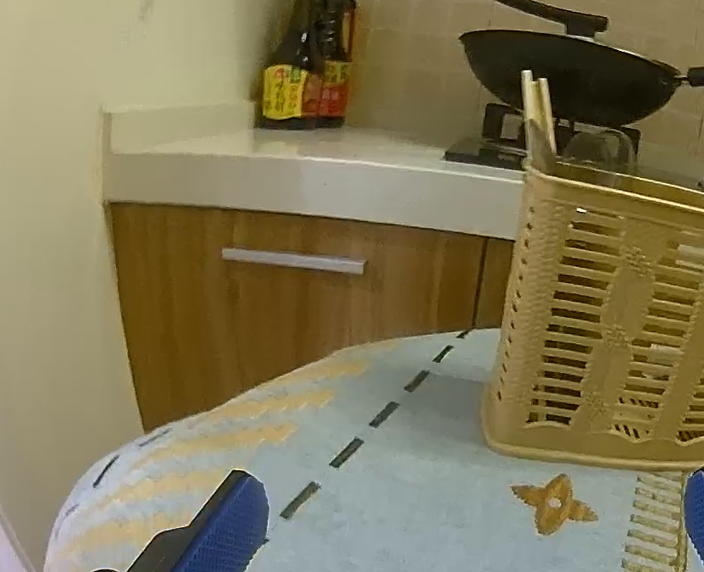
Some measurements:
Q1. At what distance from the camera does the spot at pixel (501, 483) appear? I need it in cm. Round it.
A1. 23 centimeters

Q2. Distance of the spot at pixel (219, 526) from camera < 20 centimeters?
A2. yes

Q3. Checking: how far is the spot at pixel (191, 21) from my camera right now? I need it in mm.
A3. 596 millimeters

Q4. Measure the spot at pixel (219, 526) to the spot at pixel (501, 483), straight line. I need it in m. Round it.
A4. 0.18 meters

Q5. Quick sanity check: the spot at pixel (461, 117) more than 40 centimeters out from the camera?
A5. yes

